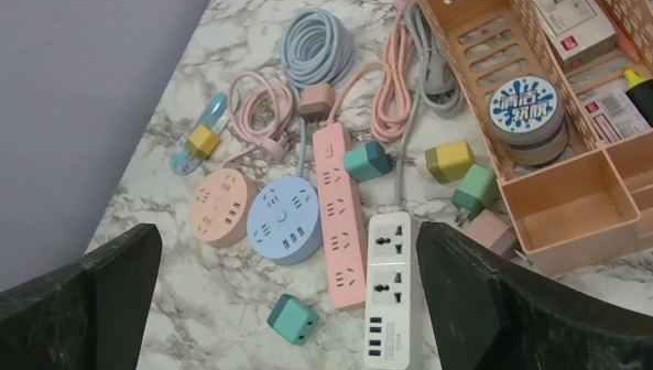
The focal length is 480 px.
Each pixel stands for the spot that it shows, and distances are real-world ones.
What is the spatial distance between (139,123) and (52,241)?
0.867ft

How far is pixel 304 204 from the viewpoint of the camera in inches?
22.95

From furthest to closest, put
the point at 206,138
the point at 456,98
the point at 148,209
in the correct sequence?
1. the point at 148,209
2. the point at 206,138
3. the point at 456,98

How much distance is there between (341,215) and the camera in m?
0.551

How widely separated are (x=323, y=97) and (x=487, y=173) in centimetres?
25.5

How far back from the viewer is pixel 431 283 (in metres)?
0.135

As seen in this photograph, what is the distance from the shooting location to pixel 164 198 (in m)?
0.771

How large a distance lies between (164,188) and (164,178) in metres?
0.020

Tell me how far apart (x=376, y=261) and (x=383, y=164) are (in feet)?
0.384

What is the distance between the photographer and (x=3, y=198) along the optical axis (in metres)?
0.751

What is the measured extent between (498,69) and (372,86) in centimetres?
16.3

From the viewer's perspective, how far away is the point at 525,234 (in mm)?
437

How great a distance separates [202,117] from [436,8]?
0.411m

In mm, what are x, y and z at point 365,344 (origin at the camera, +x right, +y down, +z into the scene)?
(38, 158, 479)

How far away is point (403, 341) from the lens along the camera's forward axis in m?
0.459

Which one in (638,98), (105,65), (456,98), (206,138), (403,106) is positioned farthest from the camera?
(105,65)

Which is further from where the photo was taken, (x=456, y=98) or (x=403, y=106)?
(x=403, y=106)

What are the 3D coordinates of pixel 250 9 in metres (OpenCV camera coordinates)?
(-0.137, -0.317, 0.848)

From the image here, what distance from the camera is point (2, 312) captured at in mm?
78

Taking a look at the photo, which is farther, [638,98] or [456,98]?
[456,98]

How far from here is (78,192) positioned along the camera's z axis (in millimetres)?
845

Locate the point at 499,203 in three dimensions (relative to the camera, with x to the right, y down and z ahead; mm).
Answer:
(174, 18, 487)

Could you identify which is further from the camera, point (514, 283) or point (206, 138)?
point (206, 138)
